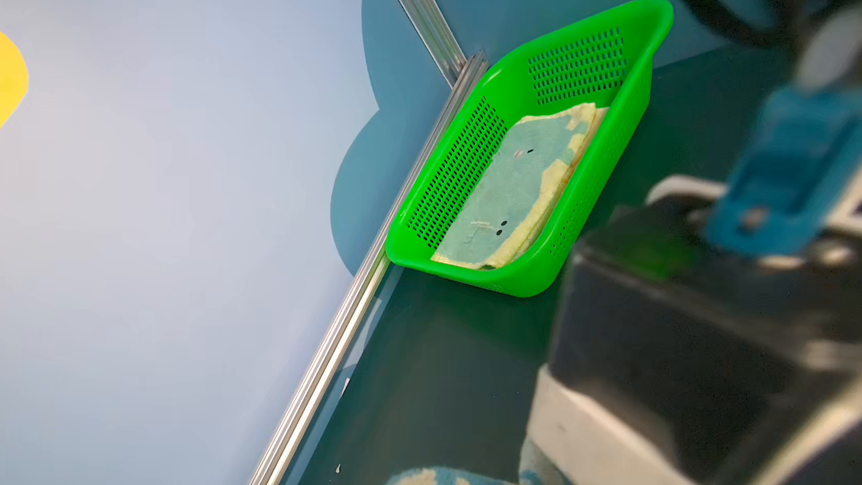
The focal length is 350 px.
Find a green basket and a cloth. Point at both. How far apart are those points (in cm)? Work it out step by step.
Green basket: at (589, 61), depth ≈ 45.6 cm
Cloth: at (499, 224), depth ≈ 46.7 cm
Gap across the image ≈ 22.9 cm
Depth gap = 46.7 − 45.6 = 1.1 cm
Total distance = √(gap across the image² + depth gap²) = √(22.9² + 1.1²) = 22.9 cm
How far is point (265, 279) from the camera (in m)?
0.48
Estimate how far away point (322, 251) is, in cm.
53.2
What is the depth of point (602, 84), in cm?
46.4
